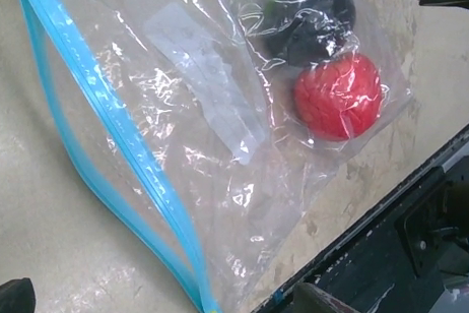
### From the camera's view, which way should the smooth red round fruit at column 337, row 88 be slid if it is meant to get closer to the teal zip strip sideways: right or left?
left

### Which edge should a side-to-side scan start from, right or left, if the smooth red round fruit at column 337, row 88 is meant to come ahead of the teal zip strip?
right

